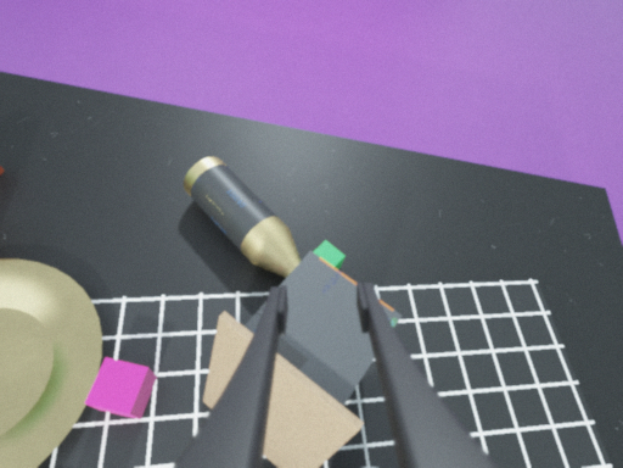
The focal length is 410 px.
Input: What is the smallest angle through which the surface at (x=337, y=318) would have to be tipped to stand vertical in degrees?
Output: 90 deg.
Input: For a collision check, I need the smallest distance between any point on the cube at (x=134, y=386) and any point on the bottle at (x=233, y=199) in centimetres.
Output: 14.6 cm.
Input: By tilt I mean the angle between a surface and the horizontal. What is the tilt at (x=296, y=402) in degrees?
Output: 76 deg.
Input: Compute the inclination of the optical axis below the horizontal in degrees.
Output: 59 deg.
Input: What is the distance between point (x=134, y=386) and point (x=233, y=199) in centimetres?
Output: 21.0 cm.
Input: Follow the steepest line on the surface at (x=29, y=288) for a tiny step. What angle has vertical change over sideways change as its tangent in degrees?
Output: 17 deg.
